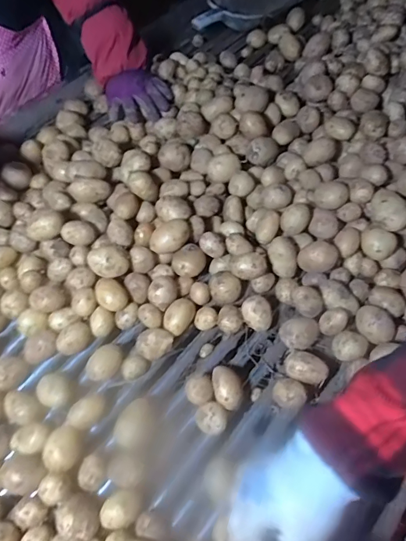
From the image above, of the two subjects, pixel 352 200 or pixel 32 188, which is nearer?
pixel 352 200

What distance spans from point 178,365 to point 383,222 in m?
0.36

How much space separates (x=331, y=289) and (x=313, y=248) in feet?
0.21

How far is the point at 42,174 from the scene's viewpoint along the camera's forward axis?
0.75m

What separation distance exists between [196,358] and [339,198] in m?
0.31

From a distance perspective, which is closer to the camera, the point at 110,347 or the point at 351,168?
the point at 110,347

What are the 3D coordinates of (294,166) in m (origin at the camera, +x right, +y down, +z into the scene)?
(0.151, -0.172, 0.660)

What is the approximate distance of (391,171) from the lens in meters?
0.63

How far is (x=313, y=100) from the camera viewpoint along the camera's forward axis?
745mm

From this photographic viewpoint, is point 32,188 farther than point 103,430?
Yes

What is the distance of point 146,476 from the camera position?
1.569 ft

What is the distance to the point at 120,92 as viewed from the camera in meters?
0.80

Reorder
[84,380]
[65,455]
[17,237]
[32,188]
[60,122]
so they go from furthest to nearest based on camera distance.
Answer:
1. [60,122]
2. [32,188]
3. [17,237]
4. [84,380]
5. [65,455]

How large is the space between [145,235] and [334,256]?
0.28 m

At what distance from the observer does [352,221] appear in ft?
2.02

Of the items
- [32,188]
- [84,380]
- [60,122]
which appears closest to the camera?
[84,380]

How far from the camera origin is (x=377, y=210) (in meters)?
0.59

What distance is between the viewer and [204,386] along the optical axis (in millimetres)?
513

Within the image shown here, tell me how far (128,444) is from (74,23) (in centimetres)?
79.9

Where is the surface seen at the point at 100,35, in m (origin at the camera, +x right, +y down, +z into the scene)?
(-0.199, -0.456, 0.778)

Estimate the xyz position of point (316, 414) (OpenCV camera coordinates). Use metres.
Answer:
(0.099, 0.125, 0.348)

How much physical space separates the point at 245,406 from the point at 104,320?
233 millimetres

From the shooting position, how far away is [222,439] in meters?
0.51
